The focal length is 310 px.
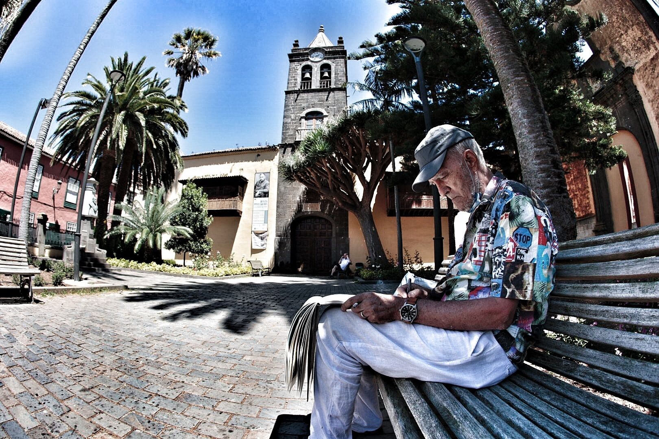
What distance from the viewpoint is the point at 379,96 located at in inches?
445

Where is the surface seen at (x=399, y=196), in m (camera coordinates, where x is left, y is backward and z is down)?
(-4.15, -18.19, -1.38)

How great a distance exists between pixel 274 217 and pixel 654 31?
18302 millimetres

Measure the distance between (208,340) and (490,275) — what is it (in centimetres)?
346

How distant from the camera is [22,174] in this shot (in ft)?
70.3

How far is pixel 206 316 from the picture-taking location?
5008mm

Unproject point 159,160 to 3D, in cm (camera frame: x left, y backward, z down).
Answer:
(1026, -1855, -354)

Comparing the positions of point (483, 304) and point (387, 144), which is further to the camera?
point (387, 144)

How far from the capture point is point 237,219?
21.3 m

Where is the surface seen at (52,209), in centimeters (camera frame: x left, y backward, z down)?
(2185, -2430, -79)

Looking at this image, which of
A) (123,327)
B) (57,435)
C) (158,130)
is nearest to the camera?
(57,435)

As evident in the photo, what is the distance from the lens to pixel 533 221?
120cm

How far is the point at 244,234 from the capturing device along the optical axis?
20844 millimetres

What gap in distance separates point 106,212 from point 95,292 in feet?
40.2

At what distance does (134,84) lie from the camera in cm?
1703

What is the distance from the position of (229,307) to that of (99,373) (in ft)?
11.0

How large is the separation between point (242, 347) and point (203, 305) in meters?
2.86

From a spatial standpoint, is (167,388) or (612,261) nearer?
(612,261)

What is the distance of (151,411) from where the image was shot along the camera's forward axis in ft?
6.60

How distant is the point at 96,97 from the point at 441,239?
19.5 metres

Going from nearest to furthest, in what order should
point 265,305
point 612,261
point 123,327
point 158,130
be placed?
point 612,261, point 123,327, point 265,305, point 158,130

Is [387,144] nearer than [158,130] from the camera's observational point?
Yes

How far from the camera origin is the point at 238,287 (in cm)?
998
